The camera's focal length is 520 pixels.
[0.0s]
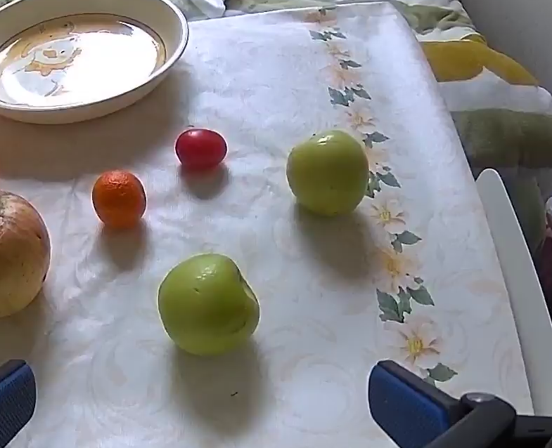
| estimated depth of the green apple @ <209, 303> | 9.6 in |
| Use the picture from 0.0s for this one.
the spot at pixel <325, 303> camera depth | 12.0 in |
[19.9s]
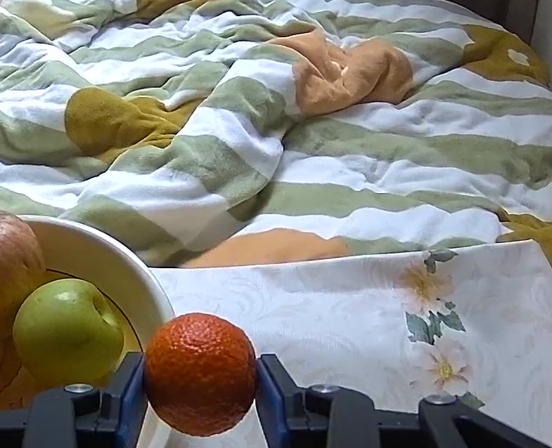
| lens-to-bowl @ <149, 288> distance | 9.7 in |
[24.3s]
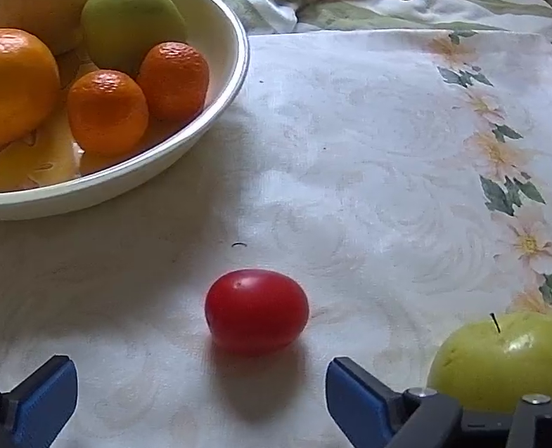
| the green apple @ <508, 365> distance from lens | 5.2 in |
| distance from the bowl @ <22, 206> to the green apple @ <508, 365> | 6.3 in |
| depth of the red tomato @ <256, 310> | 6.4 in |
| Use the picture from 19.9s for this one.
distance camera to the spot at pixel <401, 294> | 11.9 in |
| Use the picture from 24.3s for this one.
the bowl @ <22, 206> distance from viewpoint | 6.5 in |
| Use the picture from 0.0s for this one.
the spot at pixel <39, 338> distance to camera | 10.3 in |
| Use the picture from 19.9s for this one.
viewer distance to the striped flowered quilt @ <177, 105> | 28.1 in |
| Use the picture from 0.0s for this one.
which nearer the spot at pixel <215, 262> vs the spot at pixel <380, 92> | the spot at pixel <215, 262> |
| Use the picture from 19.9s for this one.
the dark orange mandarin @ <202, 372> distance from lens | 4.7 in |
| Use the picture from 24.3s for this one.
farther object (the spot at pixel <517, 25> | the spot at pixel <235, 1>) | the spot at pixel <517, 25> |
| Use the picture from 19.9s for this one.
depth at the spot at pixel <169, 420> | 4.8 in |
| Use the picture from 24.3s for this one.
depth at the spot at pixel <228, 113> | 9.8 in |
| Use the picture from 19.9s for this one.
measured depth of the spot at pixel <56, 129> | 24.3 in |
